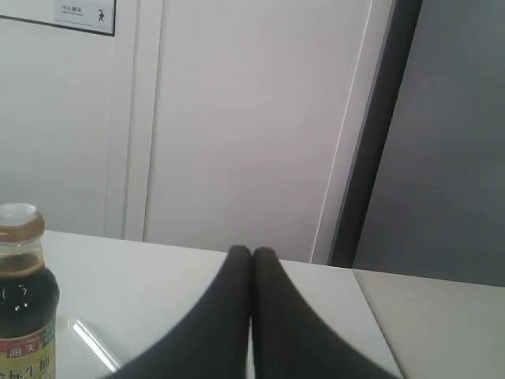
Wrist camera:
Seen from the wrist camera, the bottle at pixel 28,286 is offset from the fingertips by 18.6 centimeters left.
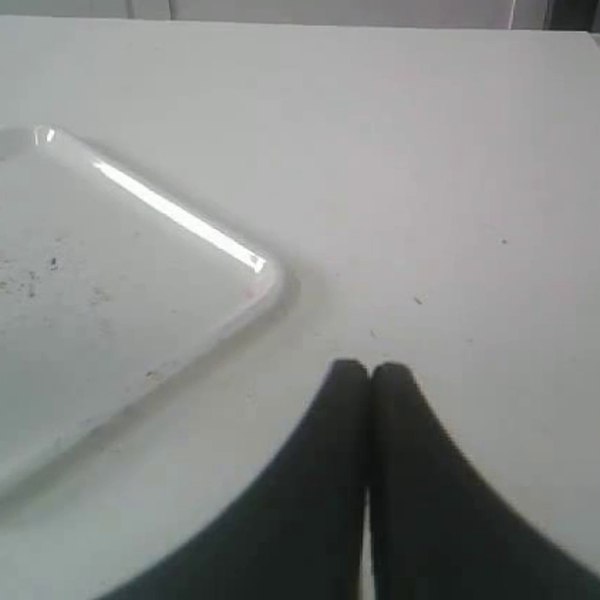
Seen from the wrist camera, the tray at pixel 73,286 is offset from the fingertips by 15.1 centimeters left.
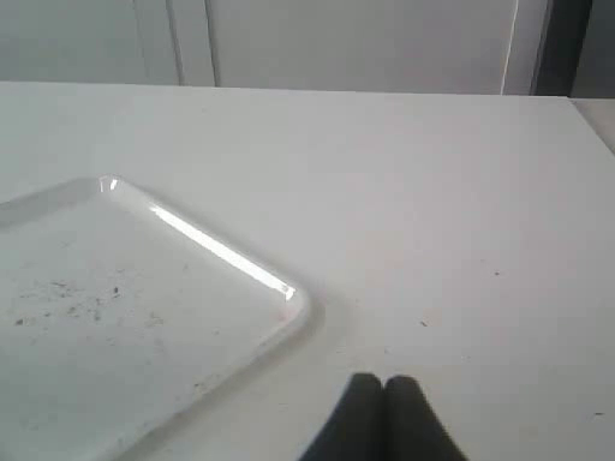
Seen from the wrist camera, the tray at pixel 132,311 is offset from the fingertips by 15.1 centimeters left.
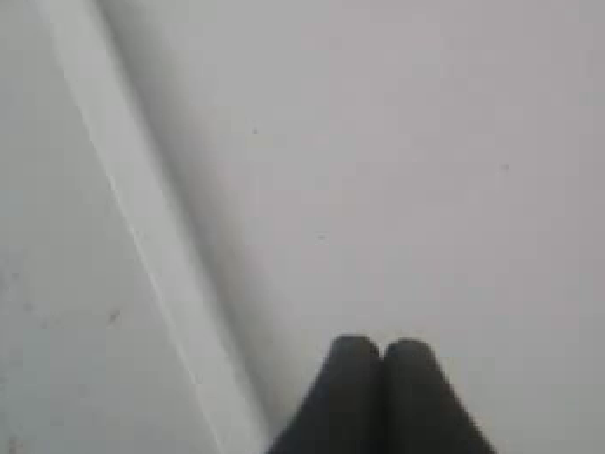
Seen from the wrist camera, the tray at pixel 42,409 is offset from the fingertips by 10.9 centimeters left.
